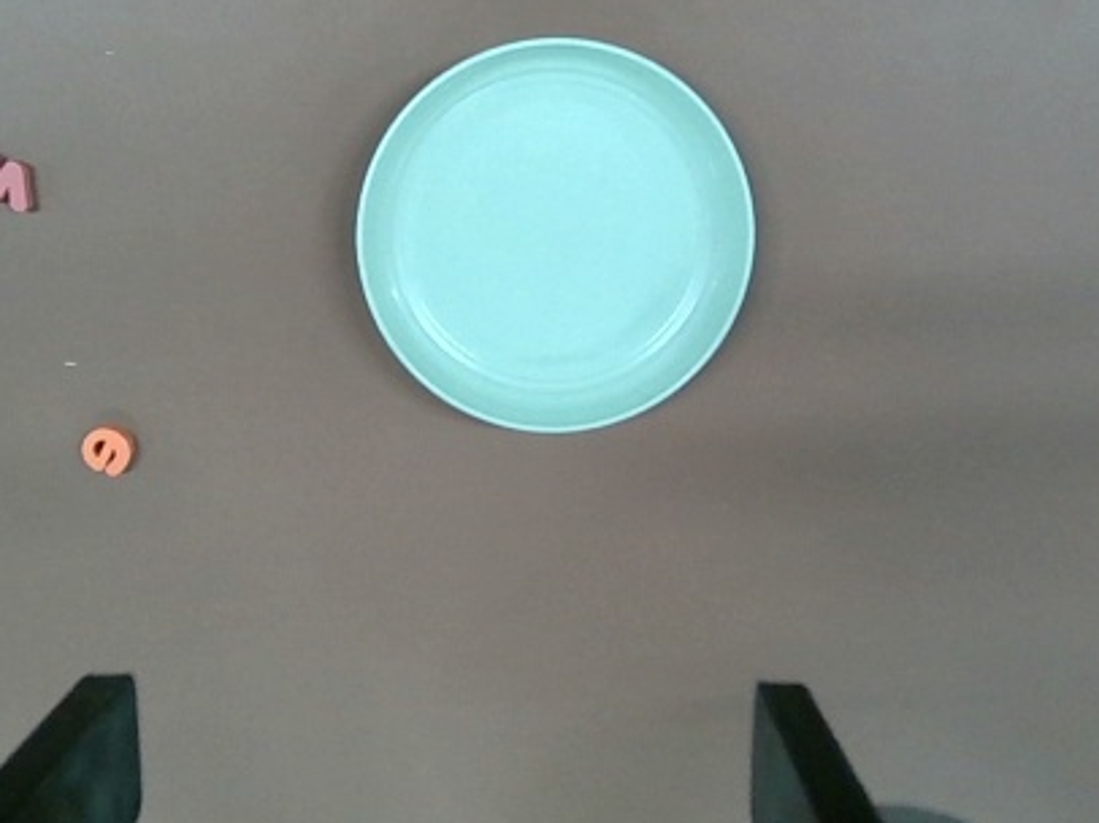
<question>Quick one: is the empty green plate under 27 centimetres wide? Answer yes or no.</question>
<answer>yes</answer>
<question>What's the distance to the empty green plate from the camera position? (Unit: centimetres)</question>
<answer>about 54.3 centimetres</answer>
